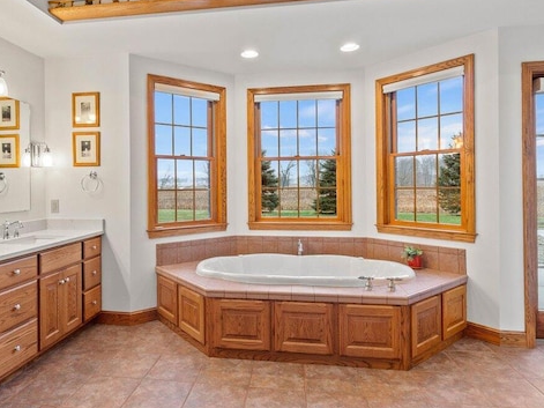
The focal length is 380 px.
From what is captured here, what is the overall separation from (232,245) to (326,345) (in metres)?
1.57

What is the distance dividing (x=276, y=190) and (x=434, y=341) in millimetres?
1979

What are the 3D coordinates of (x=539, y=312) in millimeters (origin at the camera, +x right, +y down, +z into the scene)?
(2101, 858, 3292)

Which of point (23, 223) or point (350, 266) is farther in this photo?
point (350, 266)

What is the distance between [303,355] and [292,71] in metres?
2.67

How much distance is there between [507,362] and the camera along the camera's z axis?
113 inches

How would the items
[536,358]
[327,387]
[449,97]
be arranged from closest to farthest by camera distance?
[327,387], [536,358], [449,97]

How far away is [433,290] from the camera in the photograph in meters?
2.92

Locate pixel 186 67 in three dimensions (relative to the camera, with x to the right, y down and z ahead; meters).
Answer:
(-0.84, -1.33, 3.66)

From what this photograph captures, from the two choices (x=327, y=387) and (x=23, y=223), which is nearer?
(x=327, y=387)

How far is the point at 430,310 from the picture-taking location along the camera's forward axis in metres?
2.91

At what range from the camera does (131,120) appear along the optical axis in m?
3.33

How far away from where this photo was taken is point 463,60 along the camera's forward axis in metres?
3.27

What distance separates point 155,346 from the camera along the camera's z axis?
2939mm

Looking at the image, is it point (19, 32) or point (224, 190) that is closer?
point (19, 32)

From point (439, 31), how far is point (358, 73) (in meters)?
0.90

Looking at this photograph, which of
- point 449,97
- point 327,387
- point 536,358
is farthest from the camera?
point 449,97

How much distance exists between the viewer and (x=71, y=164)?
11.0ft

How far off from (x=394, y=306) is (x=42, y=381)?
2351 millimetres

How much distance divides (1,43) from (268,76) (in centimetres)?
238

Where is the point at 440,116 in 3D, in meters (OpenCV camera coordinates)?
(1.46, -0.77, 3.54)

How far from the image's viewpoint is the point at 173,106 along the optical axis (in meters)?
3.71

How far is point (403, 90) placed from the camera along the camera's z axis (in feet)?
12.4
